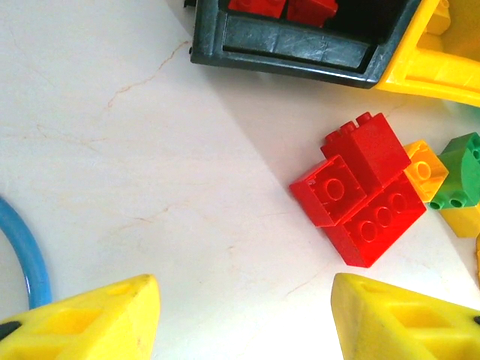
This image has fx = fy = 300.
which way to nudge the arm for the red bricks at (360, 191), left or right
Right.
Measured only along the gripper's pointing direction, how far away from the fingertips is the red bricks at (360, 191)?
8.8 cm.
